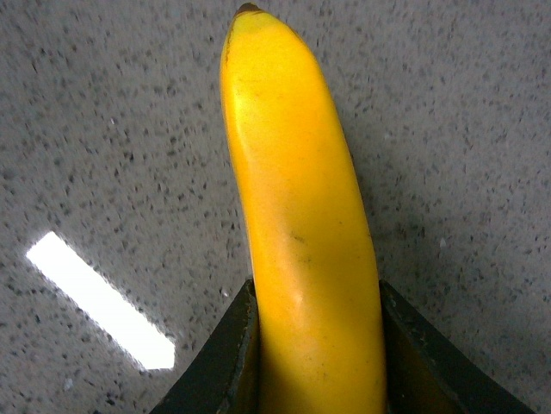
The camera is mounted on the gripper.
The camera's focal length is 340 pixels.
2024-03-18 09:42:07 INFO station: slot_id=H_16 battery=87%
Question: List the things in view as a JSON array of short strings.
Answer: ["yellow banana", "dark gripper fingers", "grey speckled surface", "bright white light reflection"]

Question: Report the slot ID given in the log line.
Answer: The slot ID is H_16.

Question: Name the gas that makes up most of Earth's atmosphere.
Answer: Nitrogen makes up most of Earth's atmosphere.

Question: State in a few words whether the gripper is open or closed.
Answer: Partly open, around the banana

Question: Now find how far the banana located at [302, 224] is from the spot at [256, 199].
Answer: 13 mm

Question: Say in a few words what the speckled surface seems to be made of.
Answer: Polished stone or similar material

